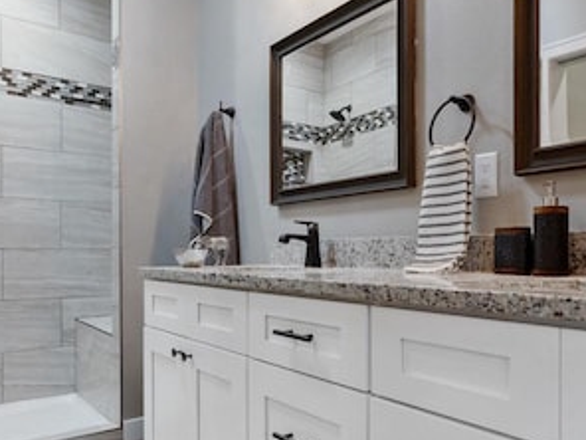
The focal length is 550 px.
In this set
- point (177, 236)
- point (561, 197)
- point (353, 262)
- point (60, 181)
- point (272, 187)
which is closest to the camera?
point (561, 197)

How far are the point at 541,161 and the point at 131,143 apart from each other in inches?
81.2

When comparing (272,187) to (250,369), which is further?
(272,187)

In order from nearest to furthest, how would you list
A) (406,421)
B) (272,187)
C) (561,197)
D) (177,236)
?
(406,421) < (561,197) < (272,187) < (177,236)

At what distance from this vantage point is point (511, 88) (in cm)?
135

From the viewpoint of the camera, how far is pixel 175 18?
117 inches

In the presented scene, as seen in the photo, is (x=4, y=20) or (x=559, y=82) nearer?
(x=559, y=82)

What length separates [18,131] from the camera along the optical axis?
3.39m

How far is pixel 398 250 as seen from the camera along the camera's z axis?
1680 millimetres

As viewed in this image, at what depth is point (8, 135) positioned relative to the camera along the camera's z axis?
336 centimetres

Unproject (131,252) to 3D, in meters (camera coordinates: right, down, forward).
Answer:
(-0.75, 0.17, 2.77)

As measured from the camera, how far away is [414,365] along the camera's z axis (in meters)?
0.87

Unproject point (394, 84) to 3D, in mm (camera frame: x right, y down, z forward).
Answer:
(323, -410, 1712)

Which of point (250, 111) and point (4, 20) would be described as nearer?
point (250, 111)

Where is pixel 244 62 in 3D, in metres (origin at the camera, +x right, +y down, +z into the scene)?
(-0.19, -0.69, 2.59)

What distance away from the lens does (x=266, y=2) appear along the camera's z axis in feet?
8.03

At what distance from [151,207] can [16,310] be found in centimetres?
112

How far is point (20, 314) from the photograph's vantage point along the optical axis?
3317 millimetres

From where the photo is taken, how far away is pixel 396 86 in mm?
1695

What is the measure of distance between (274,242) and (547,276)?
4.46 ft

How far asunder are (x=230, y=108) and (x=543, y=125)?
5.48 feet

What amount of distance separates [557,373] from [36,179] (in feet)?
10.8

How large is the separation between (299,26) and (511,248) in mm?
1342
